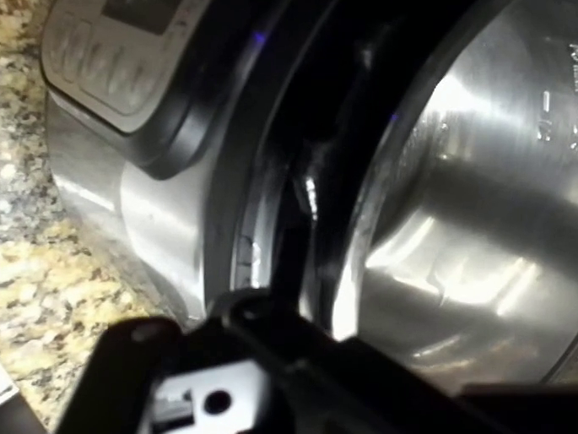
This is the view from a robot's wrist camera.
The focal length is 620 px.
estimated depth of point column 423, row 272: 33.1 cm
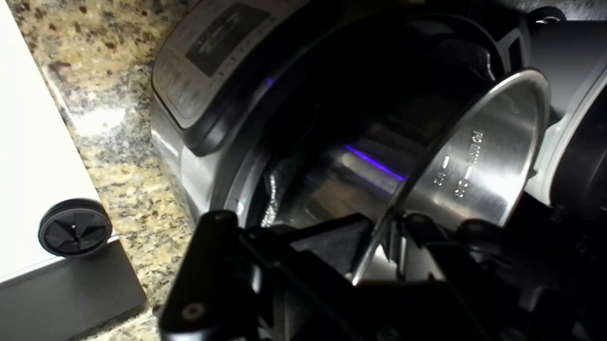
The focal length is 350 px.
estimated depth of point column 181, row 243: 40.2 cm
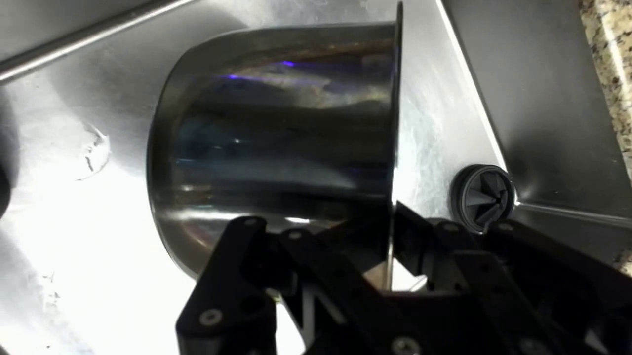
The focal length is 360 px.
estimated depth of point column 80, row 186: 29.7 cm
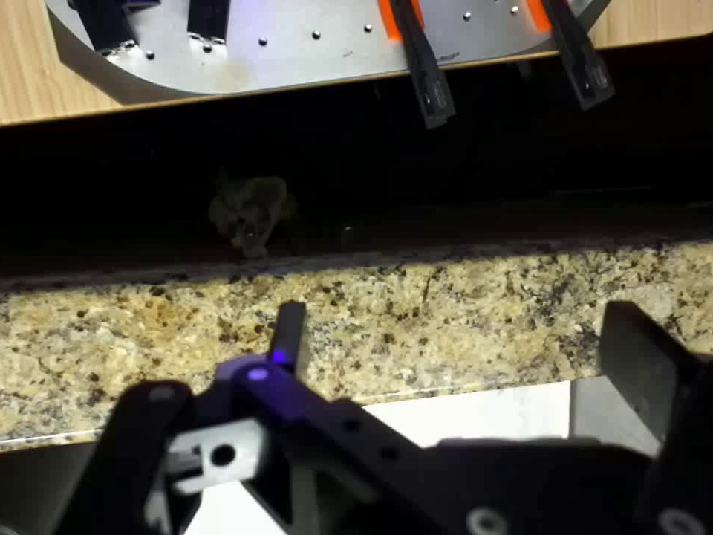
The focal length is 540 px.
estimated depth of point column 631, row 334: 14.5 cm
